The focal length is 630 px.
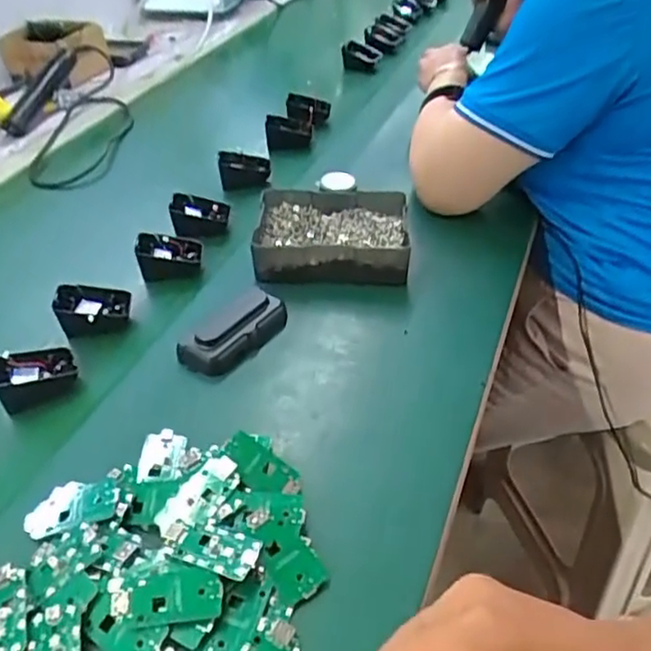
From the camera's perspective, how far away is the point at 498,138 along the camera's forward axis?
0.707 meters

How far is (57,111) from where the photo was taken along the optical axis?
3.525ft

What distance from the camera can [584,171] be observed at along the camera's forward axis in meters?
0.696

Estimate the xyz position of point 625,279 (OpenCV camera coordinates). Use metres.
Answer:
(0.331, -0.051, 0.702)

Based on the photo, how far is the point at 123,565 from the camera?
404 mm

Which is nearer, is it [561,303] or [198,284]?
[198,284]

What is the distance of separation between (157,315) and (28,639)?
0.352m

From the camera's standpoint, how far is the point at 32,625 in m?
0.381

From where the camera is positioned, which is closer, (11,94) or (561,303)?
(561,303)

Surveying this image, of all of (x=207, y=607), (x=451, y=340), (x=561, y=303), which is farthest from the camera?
(x=561, y=303)

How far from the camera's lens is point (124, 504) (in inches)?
17.38

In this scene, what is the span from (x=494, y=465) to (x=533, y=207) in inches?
23.59

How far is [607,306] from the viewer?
2.368 feet

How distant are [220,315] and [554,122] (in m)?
0.393

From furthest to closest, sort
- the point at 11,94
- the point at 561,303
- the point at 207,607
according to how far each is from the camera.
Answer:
the point at 11,94, the point at 561,303, the point at 207,607

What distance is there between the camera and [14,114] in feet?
3.309

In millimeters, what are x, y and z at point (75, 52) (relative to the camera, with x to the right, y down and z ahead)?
(-459, -500, 1164)

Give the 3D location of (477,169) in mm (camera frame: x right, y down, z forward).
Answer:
(186, -191, 778)

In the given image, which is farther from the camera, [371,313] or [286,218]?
[286,218]

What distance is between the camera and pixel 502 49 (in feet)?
2.150

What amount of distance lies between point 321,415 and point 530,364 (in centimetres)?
39.8

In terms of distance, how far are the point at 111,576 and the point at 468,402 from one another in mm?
304

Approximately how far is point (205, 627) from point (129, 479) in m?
0.137
